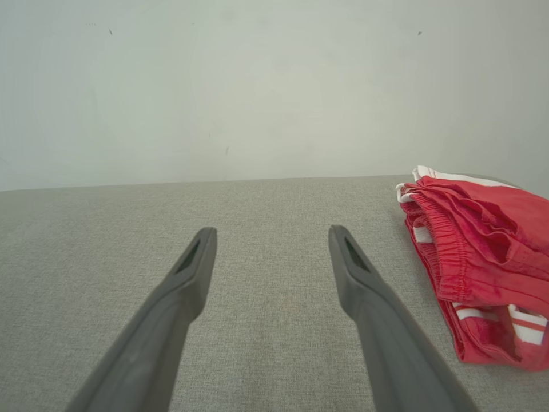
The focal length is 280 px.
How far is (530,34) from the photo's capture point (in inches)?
19.25

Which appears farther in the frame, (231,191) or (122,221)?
(231,191)

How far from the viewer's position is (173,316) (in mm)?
71

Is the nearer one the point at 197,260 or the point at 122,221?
the point at 197,260

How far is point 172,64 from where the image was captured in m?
0.56

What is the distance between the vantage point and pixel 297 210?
1.173ft

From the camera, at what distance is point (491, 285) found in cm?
17.5

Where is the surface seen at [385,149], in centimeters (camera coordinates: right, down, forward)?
(23.6, -12.2, 60.3)

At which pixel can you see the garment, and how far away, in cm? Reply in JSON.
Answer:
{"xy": [516, 269], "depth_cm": 16.8}

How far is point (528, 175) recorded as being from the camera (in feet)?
1.98

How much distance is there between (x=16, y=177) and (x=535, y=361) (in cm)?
99.5

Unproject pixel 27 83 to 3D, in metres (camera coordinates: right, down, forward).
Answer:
(-0.527, -0.260, 0.596)

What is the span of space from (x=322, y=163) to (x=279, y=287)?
1.414 ft

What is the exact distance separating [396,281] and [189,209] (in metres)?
0.27

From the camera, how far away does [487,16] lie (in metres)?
0.48

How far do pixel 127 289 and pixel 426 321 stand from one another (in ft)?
0.85

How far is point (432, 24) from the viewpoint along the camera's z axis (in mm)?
499
